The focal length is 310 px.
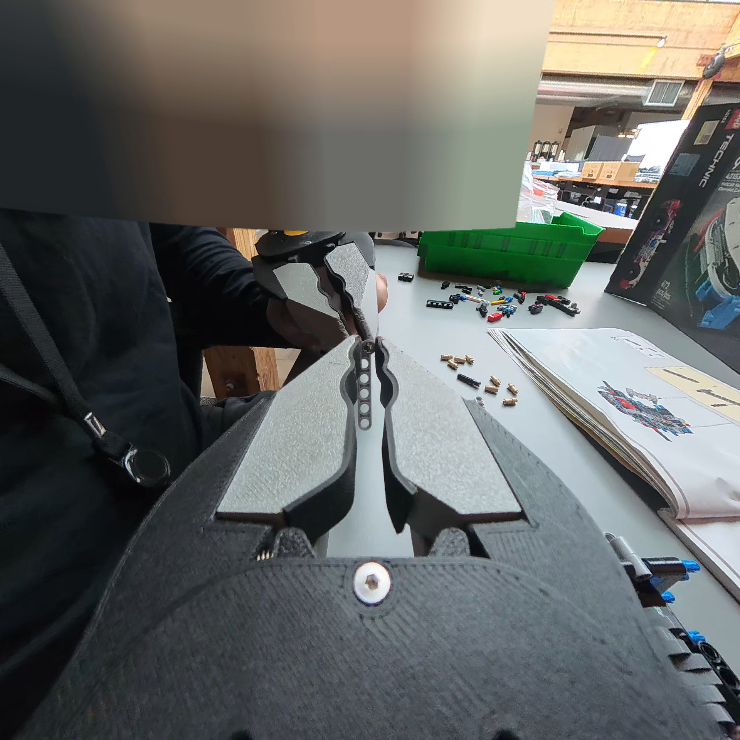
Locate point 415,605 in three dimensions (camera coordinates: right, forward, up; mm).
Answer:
(7, 47, -36)

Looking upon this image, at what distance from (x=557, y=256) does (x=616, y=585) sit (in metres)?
0.606

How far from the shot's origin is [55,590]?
0.504 ft

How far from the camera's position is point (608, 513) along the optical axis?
0.199 m

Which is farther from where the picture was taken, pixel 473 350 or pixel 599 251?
pixel 599 251

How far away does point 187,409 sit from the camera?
28.0 cm

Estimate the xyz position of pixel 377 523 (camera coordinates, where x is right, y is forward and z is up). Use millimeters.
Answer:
(5, 186, -92)

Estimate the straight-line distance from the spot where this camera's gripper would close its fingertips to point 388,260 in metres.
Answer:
0.544

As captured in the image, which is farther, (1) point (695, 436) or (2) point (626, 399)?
(2) point (626, 399)

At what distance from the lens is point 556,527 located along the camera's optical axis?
0.062m

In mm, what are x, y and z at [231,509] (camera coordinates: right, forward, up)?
(-29, 64, -29)

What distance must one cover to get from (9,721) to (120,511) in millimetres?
88

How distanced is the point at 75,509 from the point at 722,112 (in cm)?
77.6

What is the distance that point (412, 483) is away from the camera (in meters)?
0.070

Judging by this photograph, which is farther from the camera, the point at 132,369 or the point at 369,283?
the point at 132,369

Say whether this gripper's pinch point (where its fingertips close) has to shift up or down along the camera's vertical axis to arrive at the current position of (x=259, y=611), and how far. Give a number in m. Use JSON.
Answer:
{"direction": "down", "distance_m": 0.050}

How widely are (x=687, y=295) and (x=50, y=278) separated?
685 millimetres

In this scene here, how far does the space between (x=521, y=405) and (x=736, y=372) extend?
11.31 inches

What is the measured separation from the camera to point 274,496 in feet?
0.219

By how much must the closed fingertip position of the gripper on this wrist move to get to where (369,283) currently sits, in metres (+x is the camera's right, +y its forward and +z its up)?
(0.000, 0.044, 0.041)

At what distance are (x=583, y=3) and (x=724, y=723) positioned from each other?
8206mm

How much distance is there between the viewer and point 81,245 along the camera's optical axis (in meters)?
0.198

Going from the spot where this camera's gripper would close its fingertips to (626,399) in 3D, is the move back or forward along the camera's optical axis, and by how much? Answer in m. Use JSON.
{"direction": "forward", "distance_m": 0.135}

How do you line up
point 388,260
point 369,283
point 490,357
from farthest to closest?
1. point 388,260
2. point 490,357
3. point 369,283

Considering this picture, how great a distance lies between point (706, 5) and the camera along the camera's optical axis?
4692mm

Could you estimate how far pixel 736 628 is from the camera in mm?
152

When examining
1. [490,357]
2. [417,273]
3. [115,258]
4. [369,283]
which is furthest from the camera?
[417,273]
